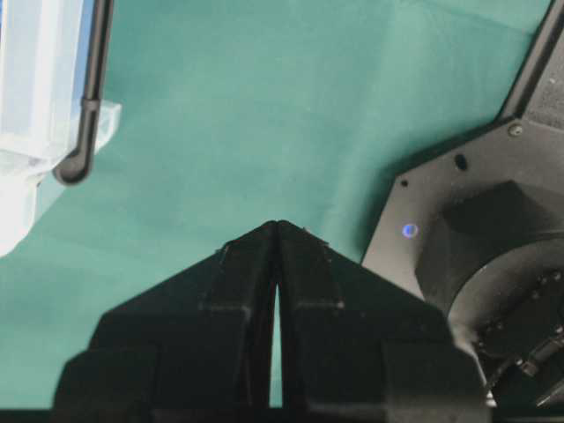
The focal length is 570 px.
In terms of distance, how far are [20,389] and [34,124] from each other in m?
0.365

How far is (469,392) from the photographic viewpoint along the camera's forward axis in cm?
7.8

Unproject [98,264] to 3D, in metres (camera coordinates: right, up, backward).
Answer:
(-0.144, -0.036, -0.456)

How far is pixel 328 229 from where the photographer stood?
43.4 centimetres

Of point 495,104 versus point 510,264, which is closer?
point 510,264

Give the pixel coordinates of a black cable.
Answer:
[87,97]

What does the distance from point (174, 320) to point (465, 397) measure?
4.5cm

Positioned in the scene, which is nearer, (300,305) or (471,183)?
(300,305)

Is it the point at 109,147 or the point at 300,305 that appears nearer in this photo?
the point at 300,305

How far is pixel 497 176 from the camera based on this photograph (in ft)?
1.256

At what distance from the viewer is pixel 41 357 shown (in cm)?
50.0

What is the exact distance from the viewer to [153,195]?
1.404 ft

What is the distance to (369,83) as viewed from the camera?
0.386 metres

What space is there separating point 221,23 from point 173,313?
31.5 cm

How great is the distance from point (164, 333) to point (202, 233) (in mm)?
357

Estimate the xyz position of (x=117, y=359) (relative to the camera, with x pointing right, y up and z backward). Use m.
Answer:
(-0.023, -0.020, -0.080)

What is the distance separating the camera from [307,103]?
39.4 centimetres

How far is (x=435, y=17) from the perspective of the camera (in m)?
0.366
